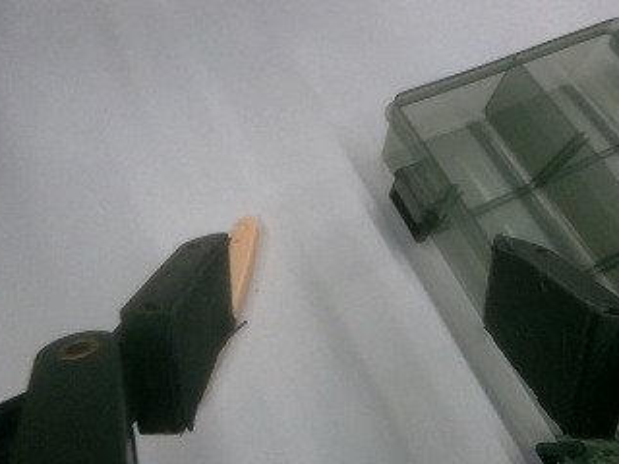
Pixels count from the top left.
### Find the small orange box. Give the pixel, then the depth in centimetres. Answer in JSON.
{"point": null, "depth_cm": null}

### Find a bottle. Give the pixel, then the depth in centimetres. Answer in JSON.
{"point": null, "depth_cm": null}

